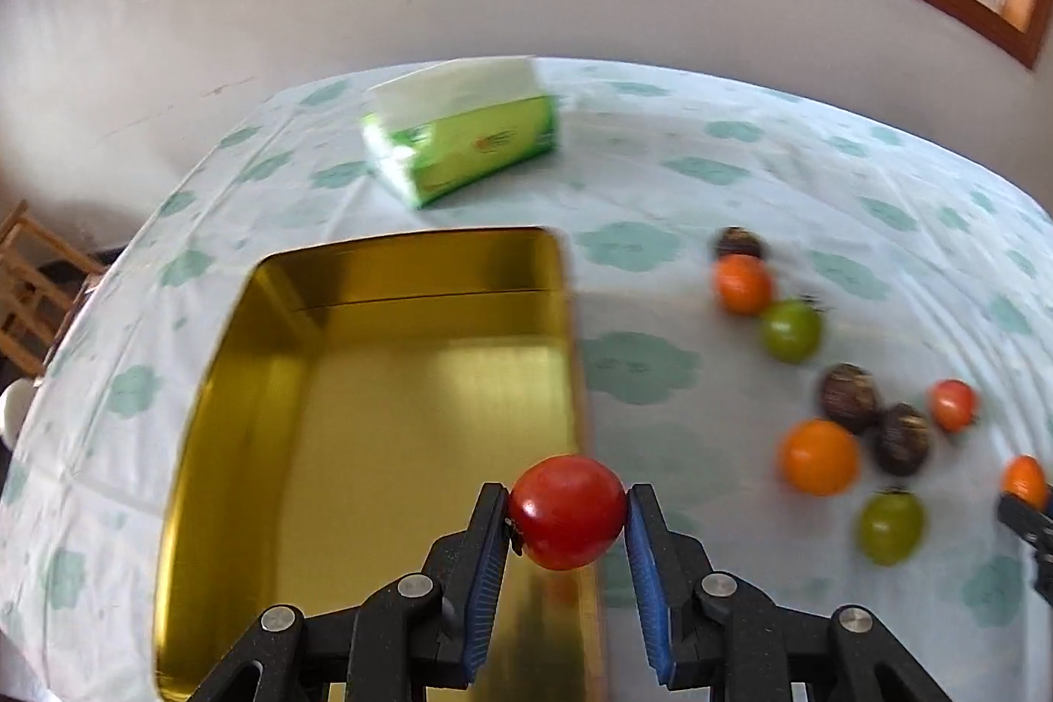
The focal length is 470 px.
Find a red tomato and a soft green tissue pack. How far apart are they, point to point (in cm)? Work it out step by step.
Red tomato: at (569, 504), depth ≈ 10.8 cm
Soft green tissue pack: at (443, 126), depth ≈ 28.0 cm
Offset in the image plane ≈ 22.3 cm
Depth offset = 28.0 - 10.8 = 17.2 cm
Straight-line distance = √(offset in the image plane² + depth offset²) = √(22.3² + 17.2²) = 28.2 cm
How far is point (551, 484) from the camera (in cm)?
11.0
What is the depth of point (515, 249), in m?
0.23
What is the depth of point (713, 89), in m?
0.46
